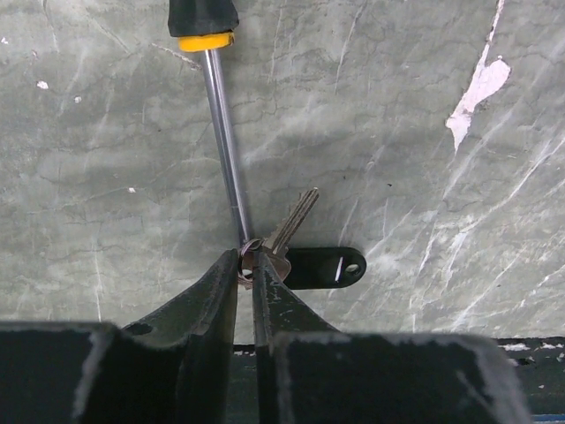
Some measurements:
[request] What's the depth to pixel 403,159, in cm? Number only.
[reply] 15
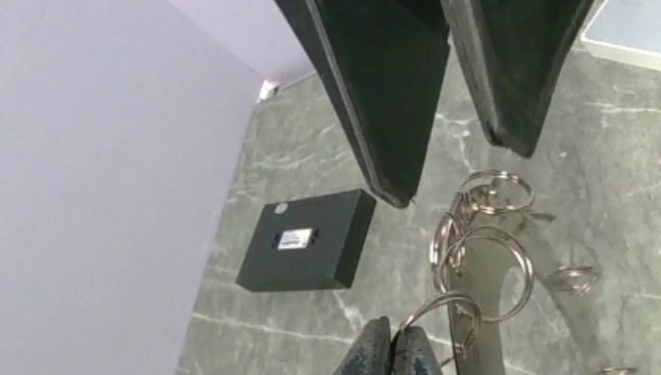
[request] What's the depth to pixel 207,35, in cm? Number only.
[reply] 99
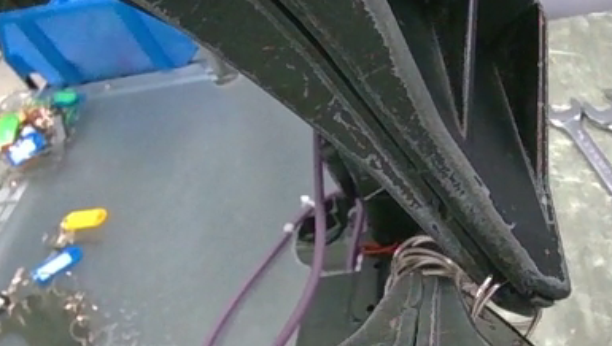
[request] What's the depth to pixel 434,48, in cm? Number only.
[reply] 15
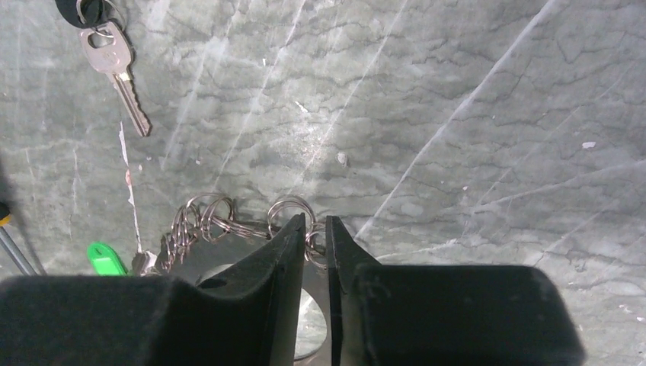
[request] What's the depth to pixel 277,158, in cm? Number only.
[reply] 16
